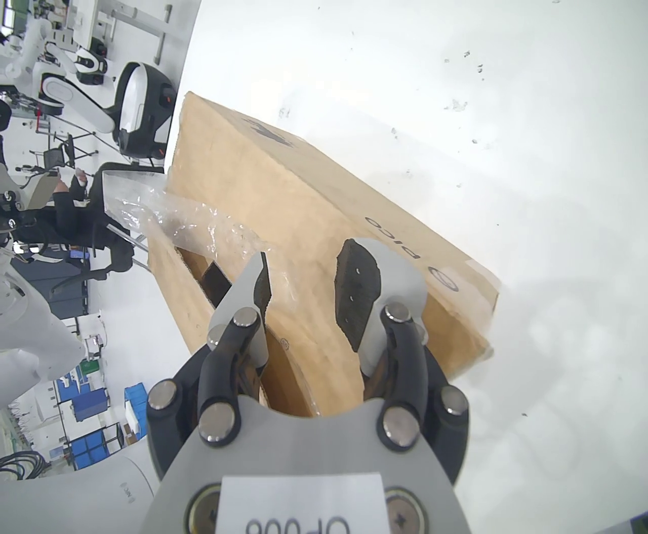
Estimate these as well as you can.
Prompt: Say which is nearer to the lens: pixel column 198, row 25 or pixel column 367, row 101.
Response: Between pixel column 367, row 101 and pixel column 198, row 25, the nearer to the camera turns out to be pixel column 367, row 101.

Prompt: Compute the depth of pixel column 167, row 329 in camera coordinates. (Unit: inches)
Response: From the look of it, pixel column 167, row 329 is 95.8 inches from the camera.

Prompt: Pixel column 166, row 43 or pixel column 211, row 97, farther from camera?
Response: Between pixel column 166, row 43 and pixel column 211, row 97, the one lying at greater depth is pixel column 166, row 43.

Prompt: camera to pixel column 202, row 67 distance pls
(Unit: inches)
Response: Along the camera's viewing axis, pixel column 202, row 67 is 19.6 inches out.

